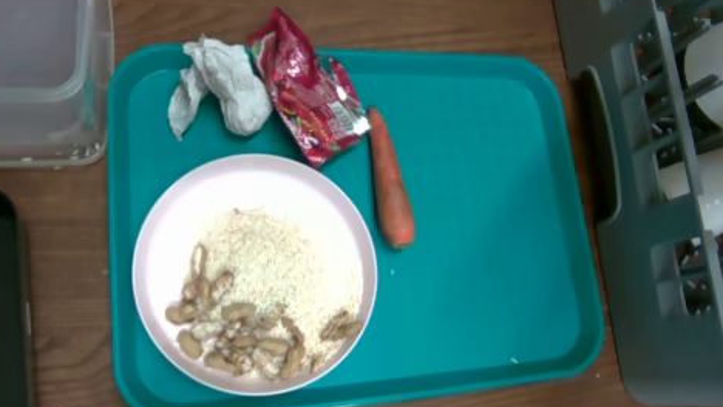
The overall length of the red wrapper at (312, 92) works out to 12.2 cm.
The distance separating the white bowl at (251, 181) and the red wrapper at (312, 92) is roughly 9.6 cm.
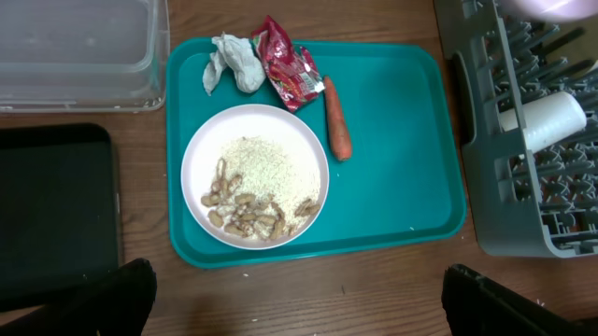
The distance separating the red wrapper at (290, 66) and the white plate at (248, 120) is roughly 9.9 cm.
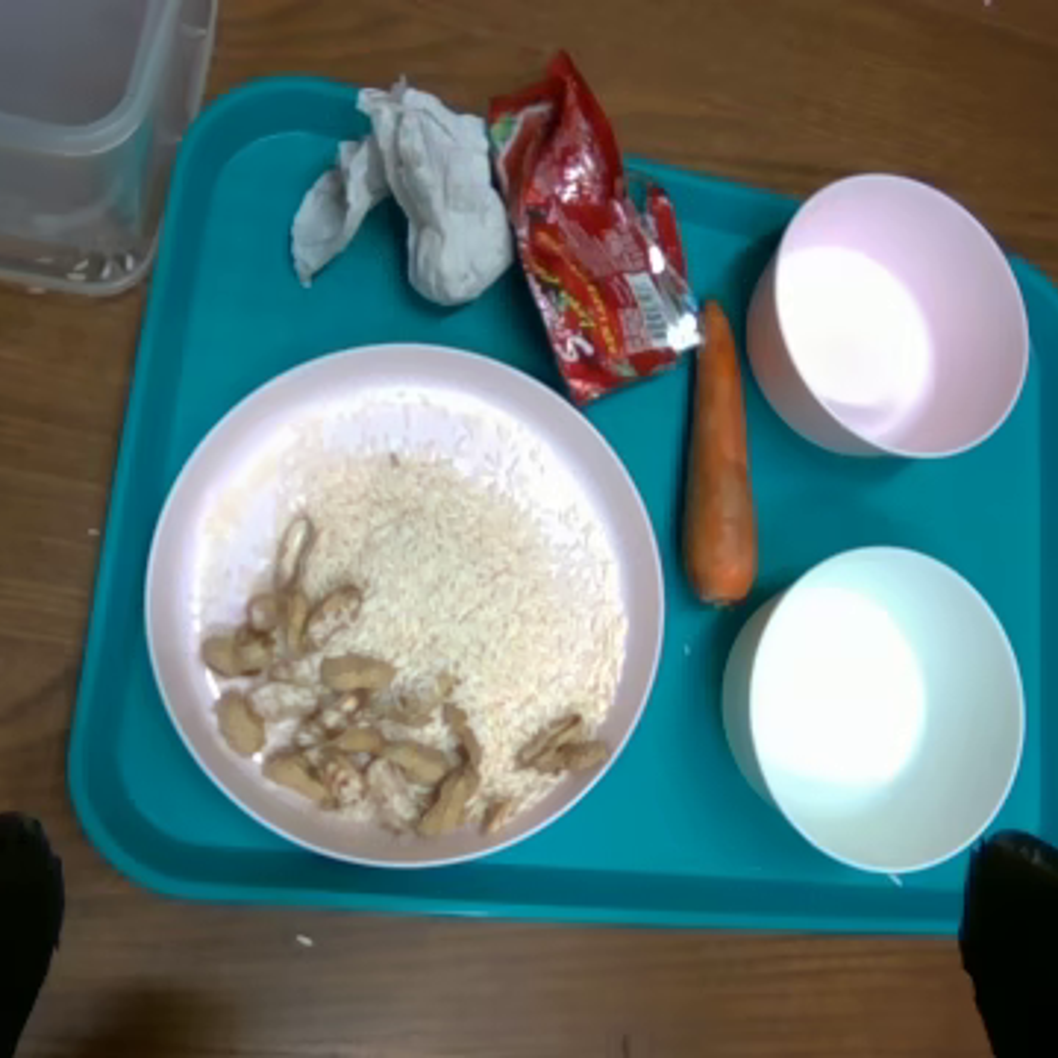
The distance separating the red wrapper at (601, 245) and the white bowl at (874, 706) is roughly 22.1 cm.
